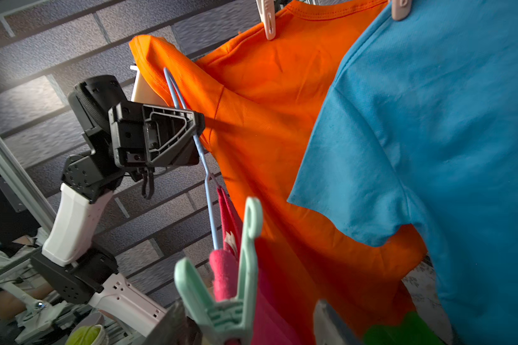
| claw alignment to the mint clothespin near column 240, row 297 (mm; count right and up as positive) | [-4, 8] |
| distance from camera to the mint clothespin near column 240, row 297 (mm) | 92 |
